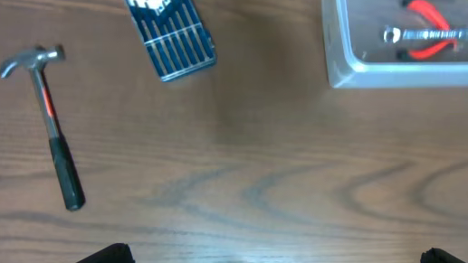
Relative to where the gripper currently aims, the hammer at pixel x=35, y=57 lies 26.7 cm to the left and 3.1 cm up.
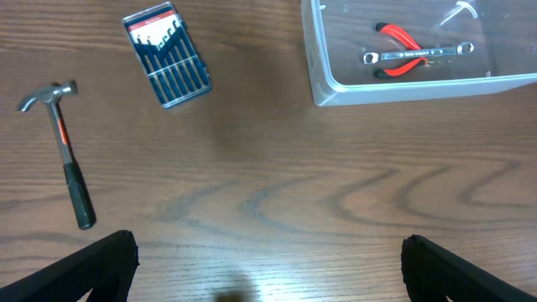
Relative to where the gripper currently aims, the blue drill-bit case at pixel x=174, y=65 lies 12.5 cm to the left and 1.7 cm up.
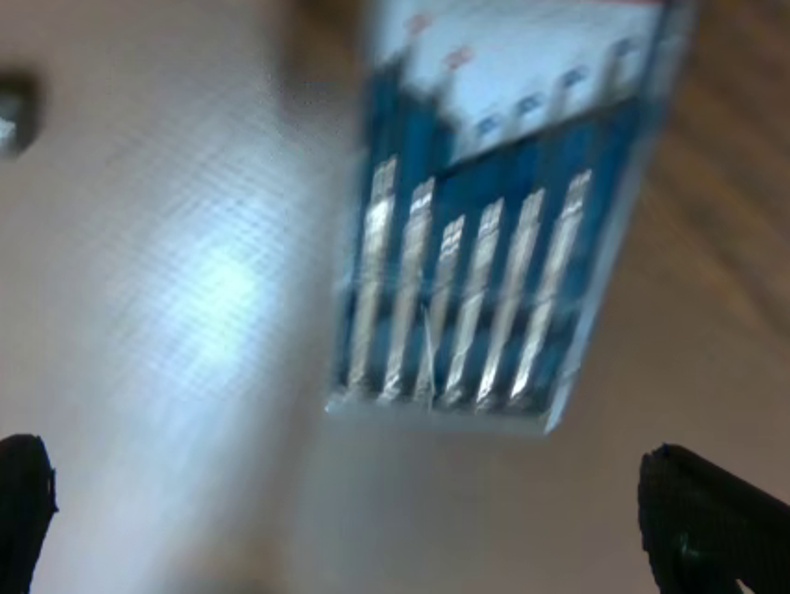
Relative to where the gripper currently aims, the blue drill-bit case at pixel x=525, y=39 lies 4.4 cm to the right and 5.6 cm up.
